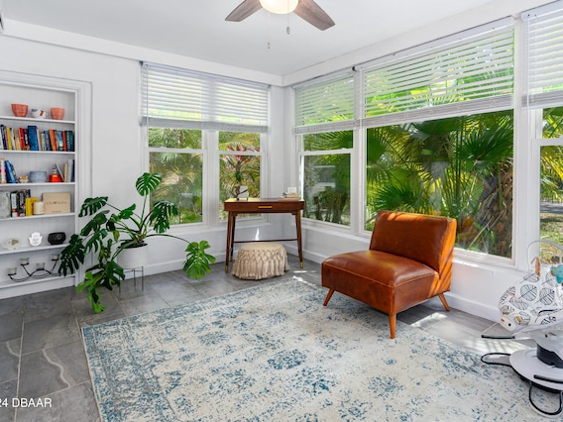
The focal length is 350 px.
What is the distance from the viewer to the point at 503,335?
8.30 feet

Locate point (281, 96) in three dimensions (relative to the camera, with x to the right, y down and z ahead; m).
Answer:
(0.01, -1.70, 5.18)

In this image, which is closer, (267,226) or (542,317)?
(542,317)

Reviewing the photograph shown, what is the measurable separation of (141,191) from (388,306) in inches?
102

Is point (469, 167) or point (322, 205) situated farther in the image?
point (322, 205)

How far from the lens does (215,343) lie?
248 centimetres

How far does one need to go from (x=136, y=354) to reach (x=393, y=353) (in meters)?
1.71

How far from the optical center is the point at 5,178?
3331 mm

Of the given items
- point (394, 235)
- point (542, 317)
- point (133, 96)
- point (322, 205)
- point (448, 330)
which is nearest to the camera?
point (542, 317)

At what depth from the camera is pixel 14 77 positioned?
3.33 meters

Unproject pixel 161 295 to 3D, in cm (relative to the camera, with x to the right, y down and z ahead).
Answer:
(-118, 83, 345)

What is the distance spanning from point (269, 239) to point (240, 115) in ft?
5.91

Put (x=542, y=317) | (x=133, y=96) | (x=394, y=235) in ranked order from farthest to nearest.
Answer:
(x=133, y=96)
(x=394, y=235)
(x=542, y=317)

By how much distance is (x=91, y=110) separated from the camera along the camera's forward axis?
370cm

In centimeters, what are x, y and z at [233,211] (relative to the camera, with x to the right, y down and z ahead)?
(-57, 1, 420)

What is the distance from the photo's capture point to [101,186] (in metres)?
3.79

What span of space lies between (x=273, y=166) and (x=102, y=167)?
7.37 feet

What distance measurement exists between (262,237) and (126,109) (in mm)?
2385

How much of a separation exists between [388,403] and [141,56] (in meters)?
4.04

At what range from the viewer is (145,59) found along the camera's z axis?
3941 millimetres

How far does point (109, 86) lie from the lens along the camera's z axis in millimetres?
3792

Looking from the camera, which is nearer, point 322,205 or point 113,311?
point 113,311

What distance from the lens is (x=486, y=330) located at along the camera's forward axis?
8.64ft
